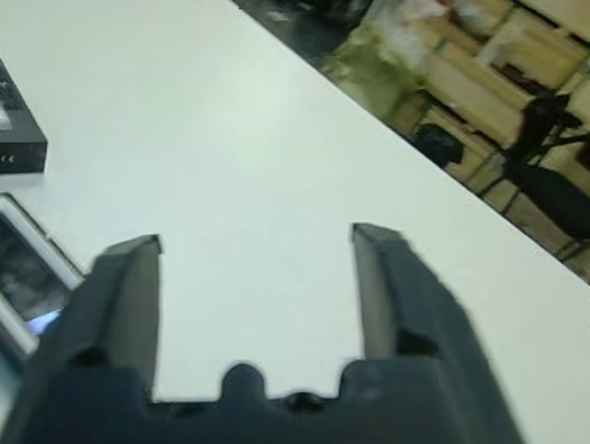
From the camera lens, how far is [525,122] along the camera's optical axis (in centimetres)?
223.5

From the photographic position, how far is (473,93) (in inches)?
102.30

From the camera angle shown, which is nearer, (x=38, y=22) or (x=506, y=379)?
(x=506, y=379)

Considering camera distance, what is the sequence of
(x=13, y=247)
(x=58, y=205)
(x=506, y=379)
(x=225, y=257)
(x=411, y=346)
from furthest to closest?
(x=506, y=379) → (x=225, y=257) → (x=58, y=205) → (x=13, y=247) → (x=411, y=346)

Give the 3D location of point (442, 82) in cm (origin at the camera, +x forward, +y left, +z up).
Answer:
(268.8, -80.1, 75.8)

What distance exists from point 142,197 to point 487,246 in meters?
0.382

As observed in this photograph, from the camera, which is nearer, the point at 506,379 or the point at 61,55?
the point at 506,379

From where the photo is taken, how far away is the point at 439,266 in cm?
44.5

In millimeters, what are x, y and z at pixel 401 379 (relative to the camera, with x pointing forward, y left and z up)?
(61, -14, -21)

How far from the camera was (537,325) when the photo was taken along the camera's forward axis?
0.445m

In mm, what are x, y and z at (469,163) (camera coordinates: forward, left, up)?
(2640, -939, 312)

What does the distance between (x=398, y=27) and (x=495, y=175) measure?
915 mm

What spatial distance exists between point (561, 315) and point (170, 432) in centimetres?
52.2

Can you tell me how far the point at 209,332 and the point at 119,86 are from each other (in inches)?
10.60

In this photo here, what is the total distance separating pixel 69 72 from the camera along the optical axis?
0.401m

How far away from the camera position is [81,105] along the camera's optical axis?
14.65 inches

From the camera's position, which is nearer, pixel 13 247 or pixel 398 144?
pixel 13 247

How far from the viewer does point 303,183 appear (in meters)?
0.447

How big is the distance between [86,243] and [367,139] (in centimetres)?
41.3

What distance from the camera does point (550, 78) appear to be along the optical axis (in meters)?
2.623

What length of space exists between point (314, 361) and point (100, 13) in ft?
1.515

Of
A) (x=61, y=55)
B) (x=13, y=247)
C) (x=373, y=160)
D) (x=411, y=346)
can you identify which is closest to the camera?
(x=411, y=346)

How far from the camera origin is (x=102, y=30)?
491 millimetres
